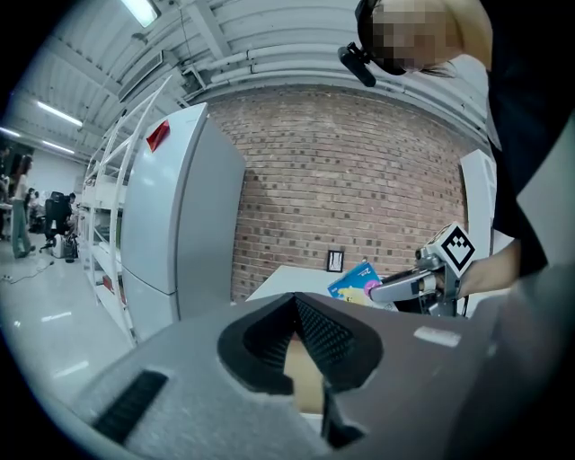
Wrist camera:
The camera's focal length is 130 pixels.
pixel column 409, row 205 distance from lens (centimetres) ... 86.3
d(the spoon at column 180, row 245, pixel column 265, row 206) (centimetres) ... not found
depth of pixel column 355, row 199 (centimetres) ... 91.8
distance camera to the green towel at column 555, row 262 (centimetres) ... no green towel in this image
